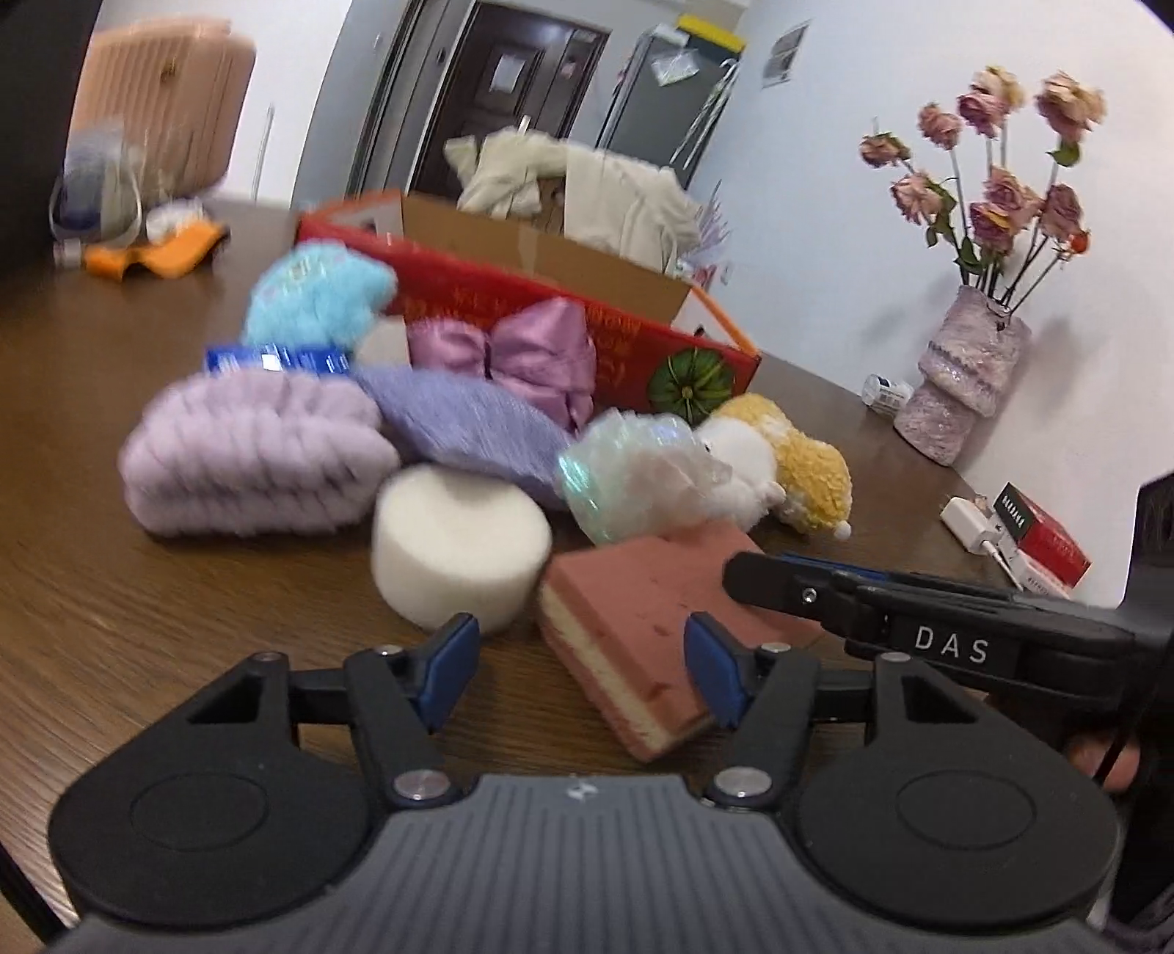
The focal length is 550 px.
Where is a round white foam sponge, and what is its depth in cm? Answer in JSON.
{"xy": [458, 541], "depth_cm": 17.3}
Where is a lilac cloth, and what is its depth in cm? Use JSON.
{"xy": [246, 452], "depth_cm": 15.4}
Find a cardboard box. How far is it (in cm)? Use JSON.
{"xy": [478, 269], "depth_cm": 31.5}
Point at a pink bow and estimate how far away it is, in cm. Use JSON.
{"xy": [540, 352], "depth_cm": 27.2}
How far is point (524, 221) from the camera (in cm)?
109.2
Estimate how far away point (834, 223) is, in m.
1.172
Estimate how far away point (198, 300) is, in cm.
30.2
